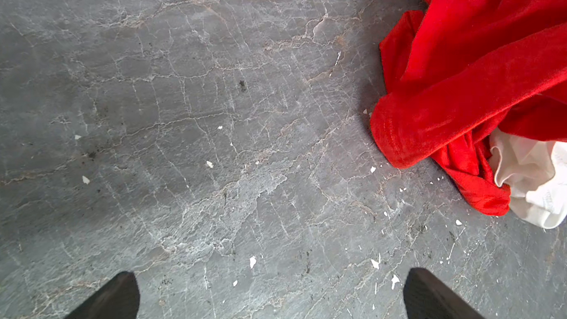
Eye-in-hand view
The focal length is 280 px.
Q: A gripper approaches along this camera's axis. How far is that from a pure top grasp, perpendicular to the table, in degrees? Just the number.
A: 30
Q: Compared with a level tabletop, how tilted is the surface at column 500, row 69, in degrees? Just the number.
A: 73
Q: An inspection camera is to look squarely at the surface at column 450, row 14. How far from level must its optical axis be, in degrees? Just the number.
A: 34
